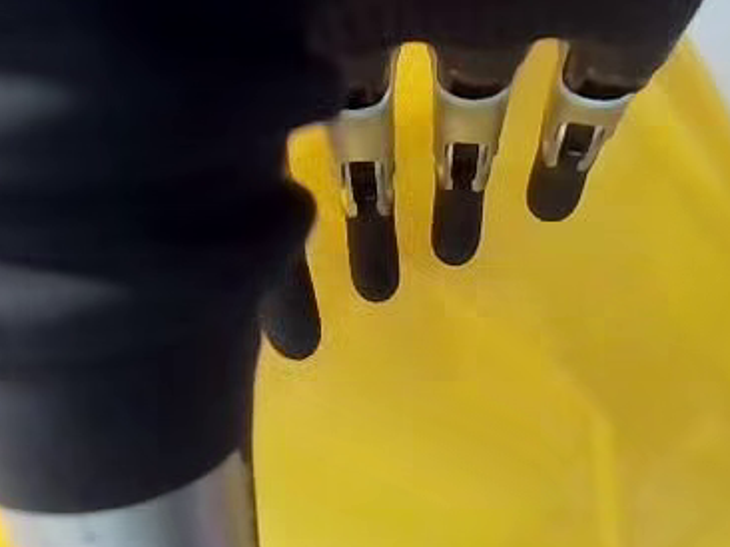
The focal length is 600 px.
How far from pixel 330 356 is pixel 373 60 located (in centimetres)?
13.1

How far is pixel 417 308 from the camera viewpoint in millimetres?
226

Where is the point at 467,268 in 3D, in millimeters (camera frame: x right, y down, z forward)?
(39, -2, 228)

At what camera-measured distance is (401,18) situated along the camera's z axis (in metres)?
0.068

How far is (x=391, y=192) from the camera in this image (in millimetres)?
147

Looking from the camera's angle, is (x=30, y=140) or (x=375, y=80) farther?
(x=375, y=80)

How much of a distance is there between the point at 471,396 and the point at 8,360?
8.13 inches

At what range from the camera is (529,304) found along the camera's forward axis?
0.235 m

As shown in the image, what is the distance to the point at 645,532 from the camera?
25.5 cm

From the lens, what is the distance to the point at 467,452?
0.779 ft

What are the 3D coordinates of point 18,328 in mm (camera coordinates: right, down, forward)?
(-25, 4, 45)

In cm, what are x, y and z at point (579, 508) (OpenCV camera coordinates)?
(9.4, 10.2, 24.8)

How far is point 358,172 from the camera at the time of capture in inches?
5.52

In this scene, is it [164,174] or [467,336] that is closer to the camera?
[164,174]

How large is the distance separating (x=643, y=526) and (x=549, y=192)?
17.9 cm

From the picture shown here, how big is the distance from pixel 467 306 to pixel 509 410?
0.157 feet

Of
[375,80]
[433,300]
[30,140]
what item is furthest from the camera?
[433,300]

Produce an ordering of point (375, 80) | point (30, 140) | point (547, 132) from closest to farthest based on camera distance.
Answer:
point (30, 140), point (375, 80), point (547, 132)

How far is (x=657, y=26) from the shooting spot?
3.30 inches

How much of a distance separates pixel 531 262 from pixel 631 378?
70 millimetres

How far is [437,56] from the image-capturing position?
12.2 cm

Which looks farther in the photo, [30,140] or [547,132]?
[547,132]
